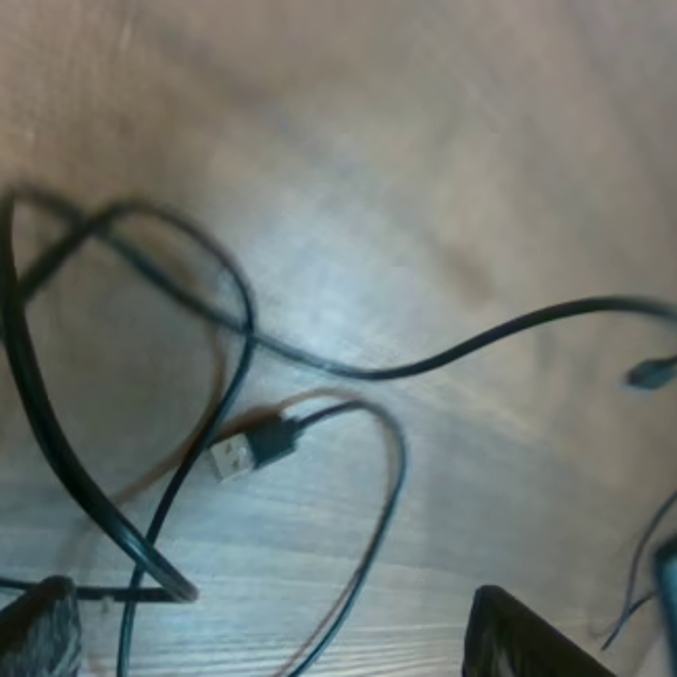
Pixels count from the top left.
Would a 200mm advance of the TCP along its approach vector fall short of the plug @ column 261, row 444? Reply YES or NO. NO.
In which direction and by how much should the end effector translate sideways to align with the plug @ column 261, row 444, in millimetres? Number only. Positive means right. -7
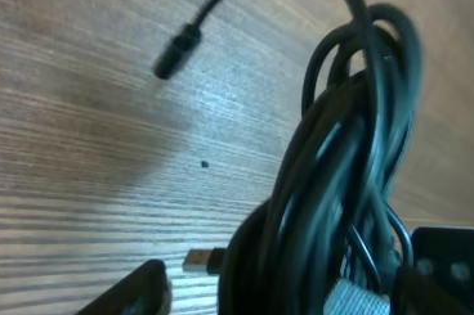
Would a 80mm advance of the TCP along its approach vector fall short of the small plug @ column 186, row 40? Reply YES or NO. YES.
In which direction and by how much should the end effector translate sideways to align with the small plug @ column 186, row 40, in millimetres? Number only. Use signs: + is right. -51
